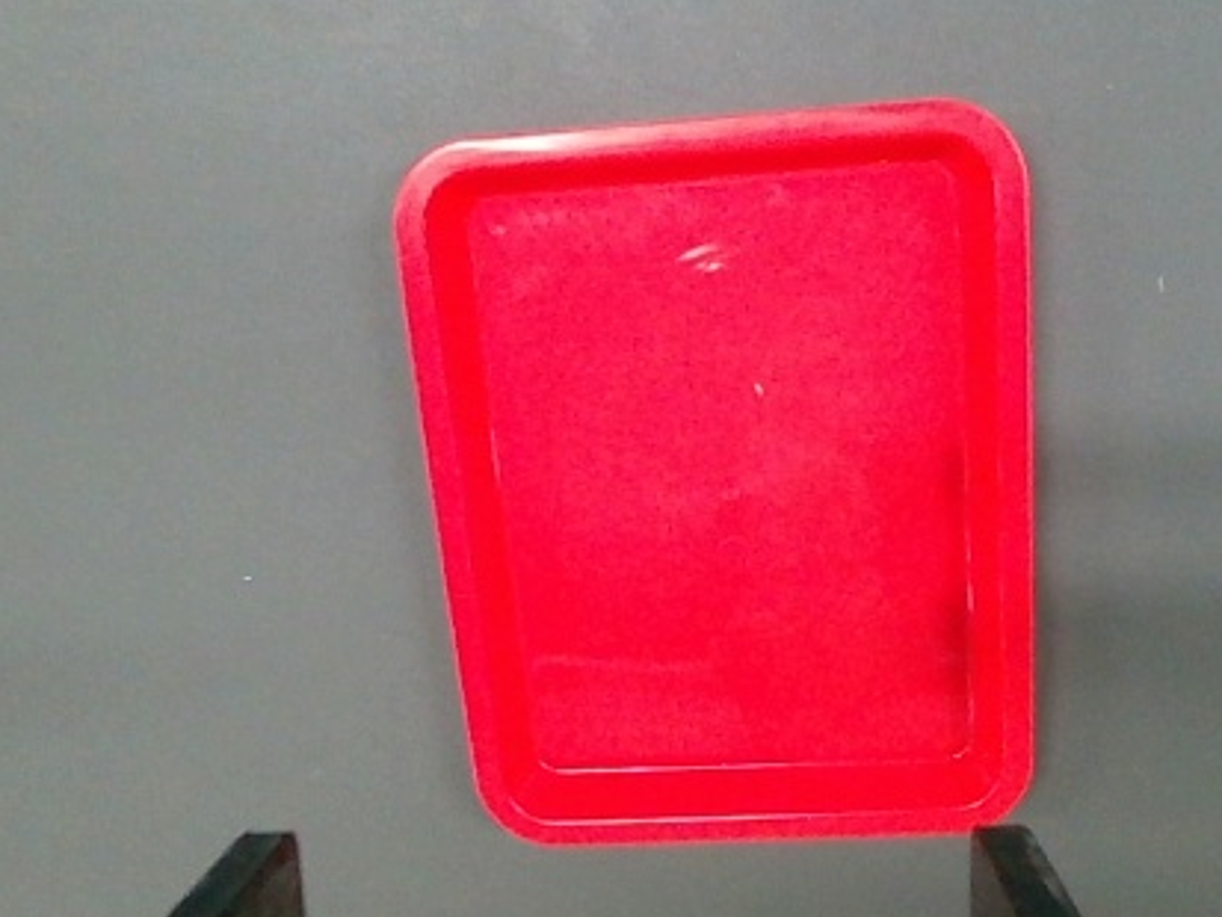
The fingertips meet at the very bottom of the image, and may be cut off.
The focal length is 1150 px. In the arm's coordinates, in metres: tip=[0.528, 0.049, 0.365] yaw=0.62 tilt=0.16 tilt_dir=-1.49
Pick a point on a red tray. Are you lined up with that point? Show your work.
Red tray: at (729, 471)
Where the gripper would land: (759, 425)
Gap right in the picture: about -0.013 m
Gap up in the picture: about -0.022 m
Picture right, in the arm's axes = (cos(yaw), sin(yaw)) = (cos(0.62), sin(0.62)) = (0.814, 0.581)
Picture up, in the arm's axes = (-sin(yaw), cos(yaw)) = (-0.581, 0.814)
Move = gap right * picture right + gap up * picture up = -0.013 * (0.814, 0.581) + (-0.022) * (-0.581, 0.814) = (0.002, -0.025) m
Goal = tip + move = (0.528, 0.049) + (0.002, -0.025) = (0.530, 0.024) m
Distance to move = sqrt(0.002^2 + (-0.025)^2) = 0.025 m
Lined up (within 0.02 m)? 0.025 >= 0.02, so no
